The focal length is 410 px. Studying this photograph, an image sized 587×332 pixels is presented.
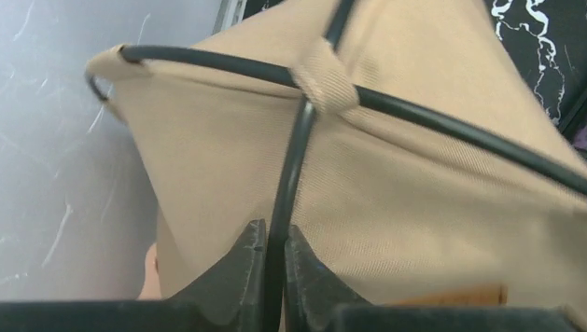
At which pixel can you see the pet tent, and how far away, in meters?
(413,198), 0.156 meters

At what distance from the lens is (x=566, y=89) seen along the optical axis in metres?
0.475

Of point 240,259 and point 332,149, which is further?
point 332,149

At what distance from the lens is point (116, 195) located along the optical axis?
0.430 m

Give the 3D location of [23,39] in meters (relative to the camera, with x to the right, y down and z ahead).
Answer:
(-0.202, -0.095, 0.298)

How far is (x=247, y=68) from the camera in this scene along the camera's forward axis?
13.2 centimetres

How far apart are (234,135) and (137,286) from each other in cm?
41.4

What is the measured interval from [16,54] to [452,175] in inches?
12.26

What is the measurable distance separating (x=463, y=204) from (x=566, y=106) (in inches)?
15.82

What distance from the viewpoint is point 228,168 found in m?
0.158

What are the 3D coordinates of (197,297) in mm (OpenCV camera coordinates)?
(-19, 26, 77)

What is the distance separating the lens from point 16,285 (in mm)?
314

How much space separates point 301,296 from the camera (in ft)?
0.258

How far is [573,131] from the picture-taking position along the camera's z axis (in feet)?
1.394

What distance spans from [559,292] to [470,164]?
0.083 m

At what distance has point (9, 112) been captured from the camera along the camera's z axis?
0.292 m

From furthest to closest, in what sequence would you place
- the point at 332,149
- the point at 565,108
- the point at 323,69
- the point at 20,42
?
the point at 565,108 > the point at 20,42 > the point at 332,149 > the point at 323,69

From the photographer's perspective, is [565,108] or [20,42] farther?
[565,108]
